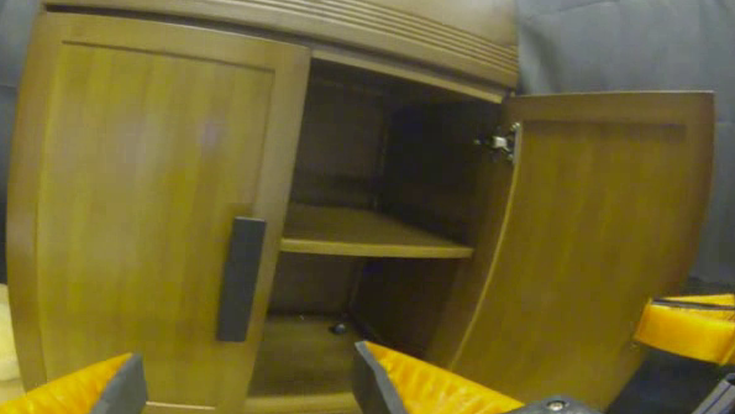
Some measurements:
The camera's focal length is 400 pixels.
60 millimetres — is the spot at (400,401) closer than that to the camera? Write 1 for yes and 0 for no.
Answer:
0
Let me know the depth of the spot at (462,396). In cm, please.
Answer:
The camera is 10.5 centimetres from the spot at (462,396).
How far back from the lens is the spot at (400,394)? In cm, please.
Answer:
Depth: 10.7 centimetres.
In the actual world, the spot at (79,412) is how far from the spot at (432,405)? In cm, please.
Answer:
Somewhere around 9.6 centimetres.
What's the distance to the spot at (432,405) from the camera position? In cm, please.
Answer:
Depth: 10.1 centimetres.
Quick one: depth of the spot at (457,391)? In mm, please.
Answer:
The spot at (457,391) sits about 108 millimetres away.
